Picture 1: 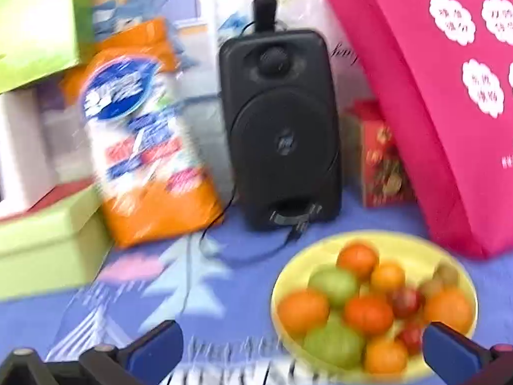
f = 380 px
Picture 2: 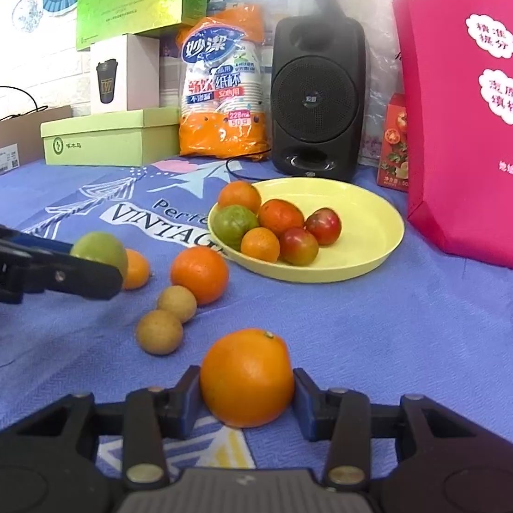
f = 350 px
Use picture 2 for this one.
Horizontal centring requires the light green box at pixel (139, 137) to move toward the right.
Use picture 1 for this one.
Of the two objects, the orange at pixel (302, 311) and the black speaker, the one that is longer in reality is the black speaker.
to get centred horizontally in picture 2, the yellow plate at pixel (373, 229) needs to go left.
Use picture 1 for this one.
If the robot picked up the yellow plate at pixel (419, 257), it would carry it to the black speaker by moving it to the left in the frame.
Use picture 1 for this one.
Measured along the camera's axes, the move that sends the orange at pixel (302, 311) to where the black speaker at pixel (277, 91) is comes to 1.0 inches left, 8.0 inches up and 3.2 inches forward.
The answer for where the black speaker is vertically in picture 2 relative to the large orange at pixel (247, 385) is up.
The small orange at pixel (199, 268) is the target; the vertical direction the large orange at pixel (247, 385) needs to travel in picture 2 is up.
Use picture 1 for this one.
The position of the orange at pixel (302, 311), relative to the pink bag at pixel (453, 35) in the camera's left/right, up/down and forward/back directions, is 6.6 inches left, 11.0 inches down and 2.8 inches back.
